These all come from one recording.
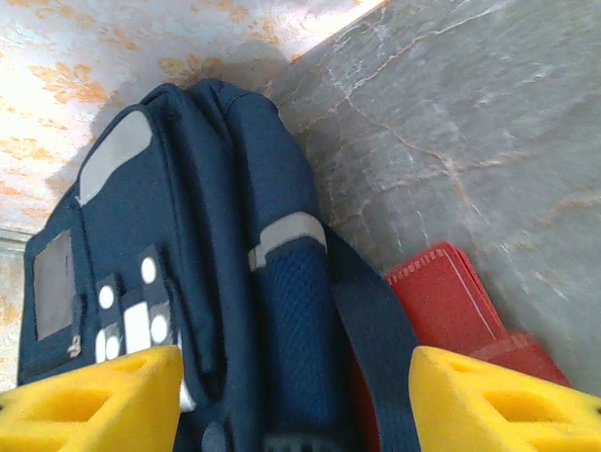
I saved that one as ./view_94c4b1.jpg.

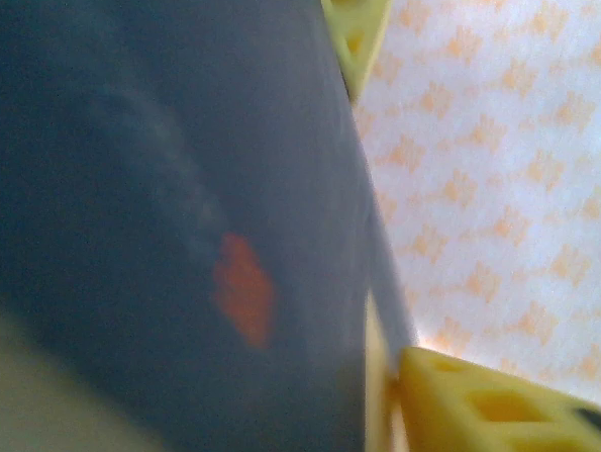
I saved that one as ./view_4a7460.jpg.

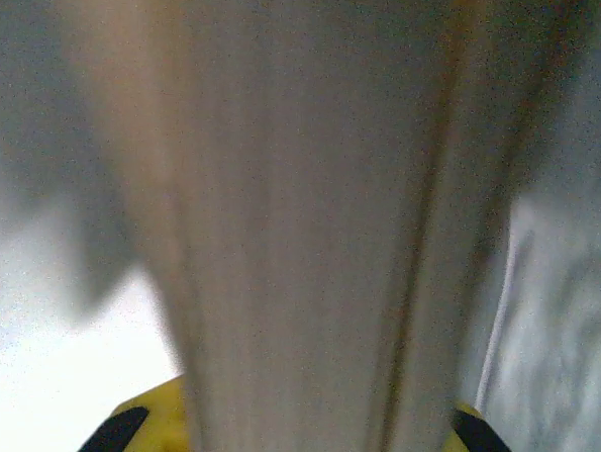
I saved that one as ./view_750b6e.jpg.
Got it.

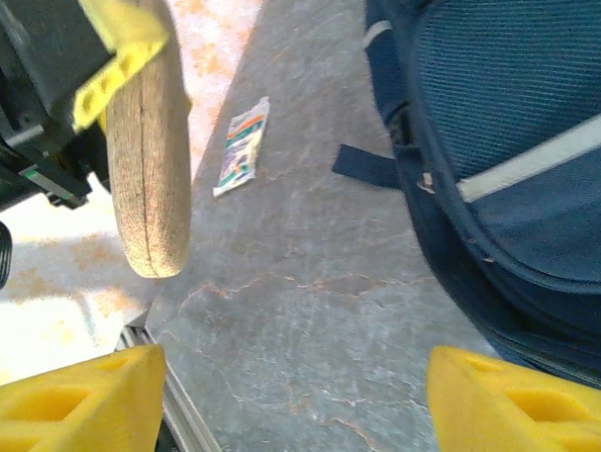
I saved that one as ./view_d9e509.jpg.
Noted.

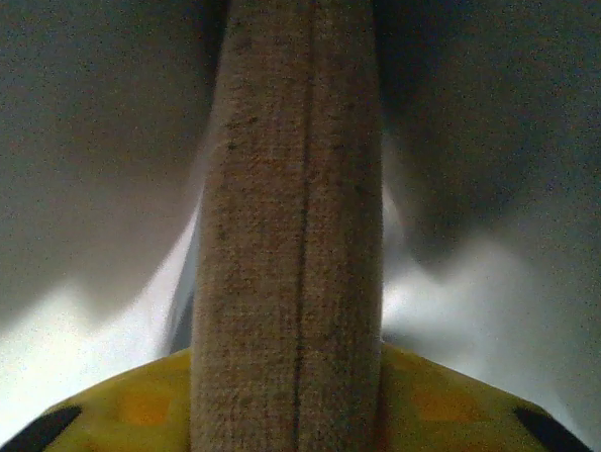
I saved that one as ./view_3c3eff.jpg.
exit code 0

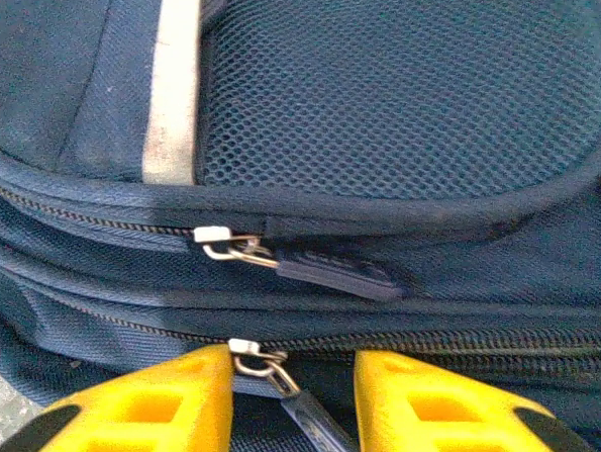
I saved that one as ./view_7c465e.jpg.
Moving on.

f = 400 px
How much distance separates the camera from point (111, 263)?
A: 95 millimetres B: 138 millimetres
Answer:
A
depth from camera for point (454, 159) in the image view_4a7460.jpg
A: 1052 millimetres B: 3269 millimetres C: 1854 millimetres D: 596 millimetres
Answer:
D
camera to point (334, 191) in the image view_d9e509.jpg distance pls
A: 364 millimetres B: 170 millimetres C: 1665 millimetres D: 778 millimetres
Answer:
A
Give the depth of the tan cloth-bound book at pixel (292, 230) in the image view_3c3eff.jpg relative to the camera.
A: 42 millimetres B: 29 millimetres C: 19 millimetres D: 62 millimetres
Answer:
D
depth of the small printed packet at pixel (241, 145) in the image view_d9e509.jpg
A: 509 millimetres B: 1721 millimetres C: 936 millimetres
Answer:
A
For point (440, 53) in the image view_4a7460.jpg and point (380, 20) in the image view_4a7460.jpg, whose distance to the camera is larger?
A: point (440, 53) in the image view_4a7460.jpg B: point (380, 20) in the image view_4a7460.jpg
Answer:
A
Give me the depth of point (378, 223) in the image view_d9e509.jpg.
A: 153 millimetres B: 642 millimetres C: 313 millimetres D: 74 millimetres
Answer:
C
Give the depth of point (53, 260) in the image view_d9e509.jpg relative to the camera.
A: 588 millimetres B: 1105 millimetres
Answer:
A
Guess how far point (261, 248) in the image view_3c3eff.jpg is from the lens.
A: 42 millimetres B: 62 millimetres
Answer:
B
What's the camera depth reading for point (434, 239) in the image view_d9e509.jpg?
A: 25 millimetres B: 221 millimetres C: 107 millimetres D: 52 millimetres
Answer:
B
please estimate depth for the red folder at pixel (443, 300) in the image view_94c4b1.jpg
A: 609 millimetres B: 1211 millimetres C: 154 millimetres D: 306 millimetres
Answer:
C
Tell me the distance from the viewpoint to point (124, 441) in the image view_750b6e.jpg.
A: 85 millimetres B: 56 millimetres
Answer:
B
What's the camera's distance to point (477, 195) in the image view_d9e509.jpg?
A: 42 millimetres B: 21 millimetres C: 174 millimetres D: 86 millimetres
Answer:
C
